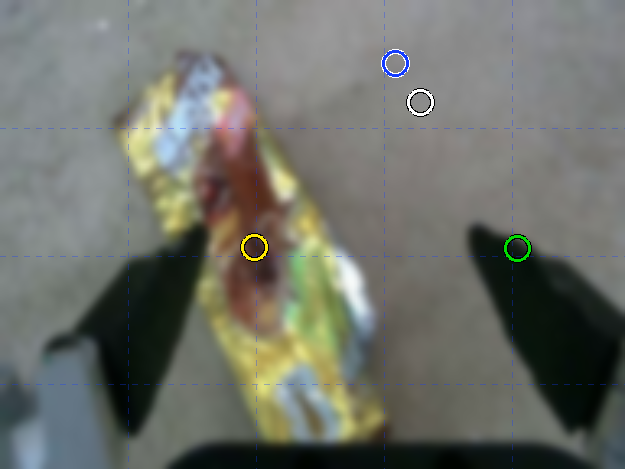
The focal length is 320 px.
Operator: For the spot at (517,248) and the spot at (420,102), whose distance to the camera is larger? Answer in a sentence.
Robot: As for the spot at (517,248) and the spot at (420,102), the farther away is the spot at (420,102).
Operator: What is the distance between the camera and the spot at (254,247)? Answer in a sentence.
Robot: In camera coordinates, the spot at (254,247) has a depth of 16.5 cm.
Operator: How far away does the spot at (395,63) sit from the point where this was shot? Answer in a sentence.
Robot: The camera sees the spot at (395,63) at a depth of 19.2 cm.
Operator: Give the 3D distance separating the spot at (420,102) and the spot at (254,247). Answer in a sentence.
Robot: The spot at (420,102) and the spot at (254,247) are 11.5 cm apart.
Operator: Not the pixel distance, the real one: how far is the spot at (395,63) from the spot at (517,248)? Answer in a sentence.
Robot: The spot at (395,63) and the spot at (517,248) are 12.5 cm apart.
